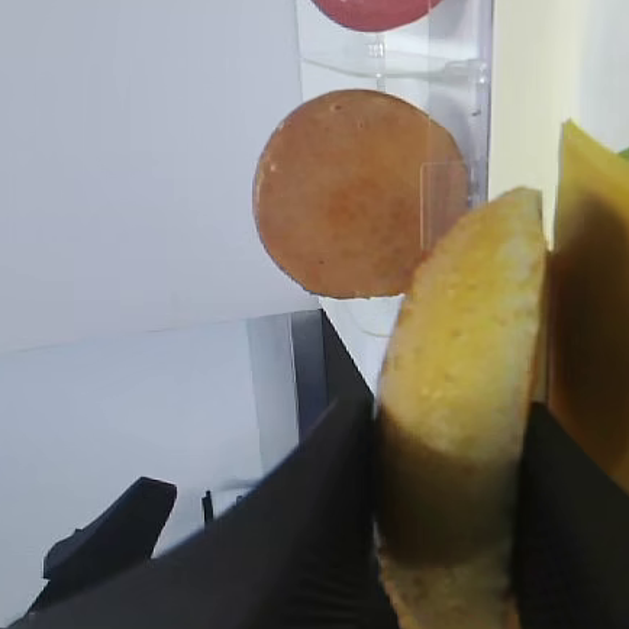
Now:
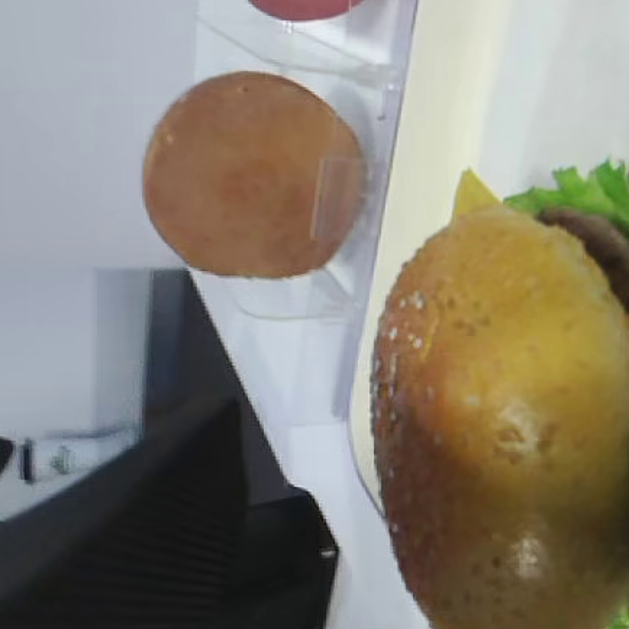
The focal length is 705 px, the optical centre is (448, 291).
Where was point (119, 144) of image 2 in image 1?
[248, 198]
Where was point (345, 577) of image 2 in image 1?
hidden
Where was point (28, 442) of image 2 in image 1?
[208, 494]
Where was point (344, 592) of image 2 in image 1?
hidden
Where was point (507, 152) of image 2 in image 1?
[610, 114]
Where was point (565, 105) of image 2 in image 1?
out of view
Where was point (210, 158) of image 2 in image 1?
[314, 181]
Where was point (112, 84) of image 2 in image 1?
[235, 144]
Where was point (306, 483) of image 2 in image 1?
hidden
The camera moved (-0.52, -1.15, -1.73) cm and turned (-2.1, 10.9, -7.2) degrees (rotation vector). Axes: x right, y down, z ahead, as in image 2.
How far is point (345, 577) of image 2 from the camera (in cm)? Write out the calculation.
Same point in image 1: hidden, so can't triangulate
Estimated depth ≈ 42.6 cm
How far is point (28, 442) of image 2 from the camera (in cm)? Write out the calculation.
Same point in image 1: (208, 494)
Lens distortion: small
Corrected for the turn = (208, 494) rotated by (2.1, -10.9, 7.2) degrees = (24, 441)
Parallax in x = 24 - 28 = -4 px, too small to triangulate
Estimated depth ≈ 136.9 cm
